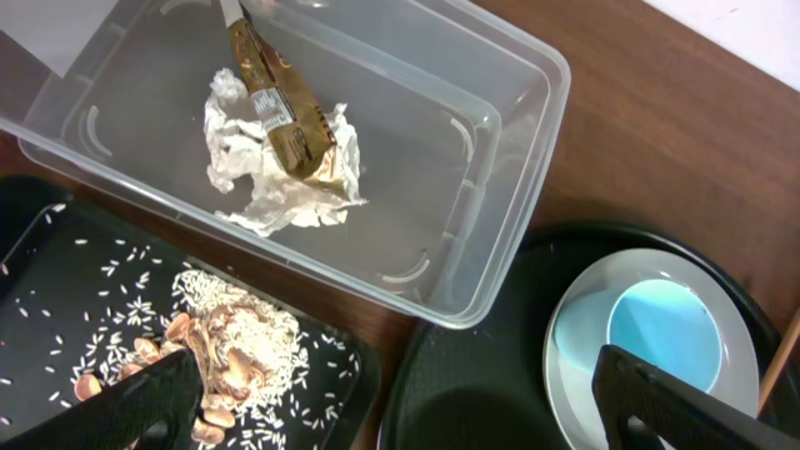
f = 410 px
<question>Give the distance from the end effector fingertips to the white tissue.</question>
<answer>It measures 7.5 in.</answer>
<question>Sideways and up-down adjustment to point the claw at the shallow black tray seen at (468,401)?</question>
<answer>You'd go 2.0 in to the right and 7.2 in down.</answer>
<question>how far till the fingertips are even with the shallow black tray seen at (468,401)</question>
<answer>Around 5.8 in to go.</answer>
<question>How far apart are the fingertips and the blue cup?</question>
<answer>About 10.2 in straight-line.</answer>
